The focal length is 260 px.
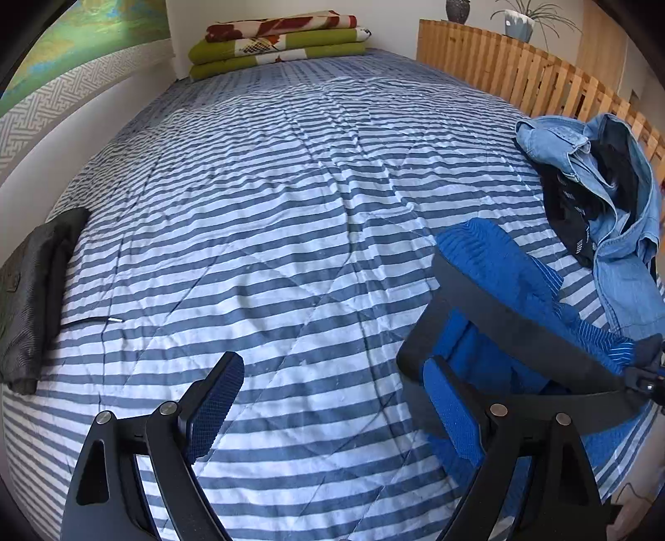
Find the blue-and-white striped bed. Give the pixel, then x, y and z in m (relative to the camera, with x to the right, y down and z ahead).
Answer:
(266, 234), at (-0.064, -0.046, 0.232)

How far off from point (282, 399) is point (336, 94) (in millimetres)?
560

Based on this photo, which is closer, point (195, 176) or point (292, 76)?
point (195, 176)

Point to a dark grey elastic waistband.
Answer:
(481, 302)

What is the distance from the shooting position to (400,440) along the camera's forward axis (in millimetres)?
139

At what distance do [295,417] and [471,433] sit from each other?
120 millimetres

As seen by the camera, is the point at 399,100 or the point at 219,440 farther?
the point at 399,100

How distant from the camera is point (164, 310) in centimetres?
19.2

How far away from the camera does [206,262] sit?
218mm

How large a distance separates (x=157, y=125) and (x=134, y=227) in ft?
1.608

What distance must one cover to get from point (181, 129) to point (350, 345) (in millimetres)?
575

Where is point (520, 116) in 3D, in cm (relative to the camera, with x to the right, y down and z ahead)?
(54.1, -48.5, 47.2)

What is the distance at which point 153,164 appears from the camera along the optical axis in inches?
13.27

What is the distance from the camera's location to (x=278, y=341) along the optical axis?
179 millimetres

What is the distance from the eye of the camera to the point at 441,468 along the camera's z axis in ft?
0.412

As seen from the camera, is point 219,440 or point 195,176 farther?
point 195,176

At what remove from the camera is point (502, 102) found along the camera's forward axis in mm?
534

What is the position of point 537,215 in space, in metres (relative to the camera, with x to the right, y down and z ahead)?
(0.264, -0.088, 0.245)

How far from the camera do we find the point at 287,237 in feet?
0.749
